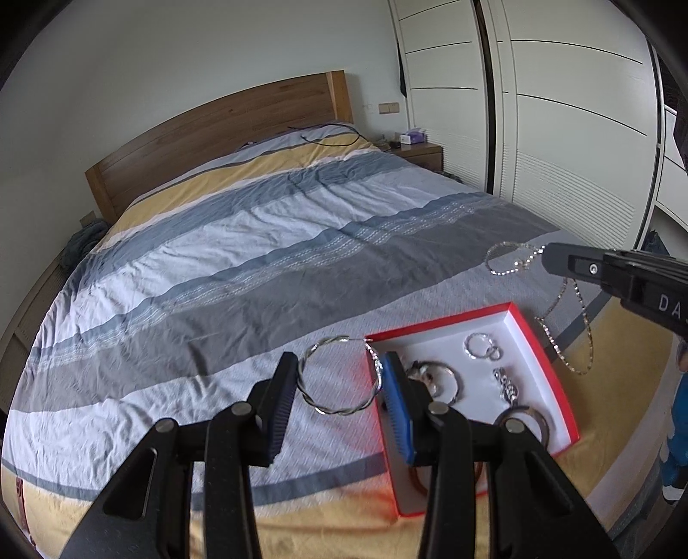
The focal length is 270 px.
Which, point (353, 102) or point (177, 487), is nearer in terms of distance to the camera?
point (177, 487)

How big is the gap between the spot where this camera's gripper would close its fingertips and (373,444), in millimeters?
167

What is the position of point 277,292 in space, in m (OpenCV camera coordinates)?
(-0.106, 0.004, 0.439)

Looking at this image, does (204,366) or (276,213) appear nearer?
(204,366)

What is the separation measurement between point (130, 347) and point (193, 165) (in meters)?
1.390

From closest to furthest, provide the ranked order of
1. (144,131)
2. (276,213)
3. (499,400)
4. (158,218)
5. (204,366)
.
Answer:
(499,400)
(204,366)
(276,213)
(158,218)
(144,131)

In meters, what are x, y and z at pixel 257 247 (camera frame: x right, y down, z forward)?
(-0.190, -0.098, 0.580)

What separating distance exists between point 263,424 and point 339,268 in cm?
39.7

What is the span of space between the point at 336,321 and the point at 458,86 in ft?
5.145

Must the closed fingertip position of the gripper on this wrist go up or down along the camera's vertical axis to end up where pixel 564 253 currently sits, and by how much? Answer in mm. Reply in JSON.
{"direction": "up", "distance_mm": 55}

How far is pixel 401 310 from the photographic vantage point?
359mm

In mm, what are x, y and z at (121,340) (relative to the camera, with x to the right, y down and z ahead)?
(-465, 108, 411)

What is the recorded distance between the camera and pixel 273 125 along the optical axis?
4.518 ft

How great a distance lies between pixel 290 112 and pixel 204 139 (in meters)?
0.554

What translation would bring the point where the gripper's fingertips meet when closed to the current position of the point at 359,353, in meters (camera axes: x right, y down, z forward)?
(0.024, 0.045, 0.191)

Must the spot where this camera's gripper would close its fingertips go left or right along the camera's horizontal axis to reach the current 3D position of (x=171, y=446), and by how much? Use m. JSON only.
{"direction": "left", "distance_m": 0.047}

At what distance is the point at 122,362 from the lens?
363 millimetres

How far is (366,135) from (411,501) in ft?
6.516

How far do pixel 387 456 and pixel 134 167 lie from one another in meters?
1.908

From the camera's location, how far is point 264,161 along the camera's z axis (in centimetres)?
116.3

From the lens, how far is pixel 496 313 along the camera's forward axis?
0.301 meters

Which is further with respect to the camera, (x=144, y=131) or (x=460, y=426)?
(x=144, y=131)

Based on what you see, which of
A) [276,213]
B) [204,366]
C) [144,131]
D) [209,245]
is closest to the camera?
[204,366]

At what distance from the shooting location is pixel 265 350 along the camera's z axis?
0.351 meters

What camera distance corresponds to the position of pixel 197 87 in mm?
1073

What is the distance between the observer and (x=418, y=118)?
1.570 meters

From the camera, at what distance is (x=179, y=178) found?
1118 millimetres
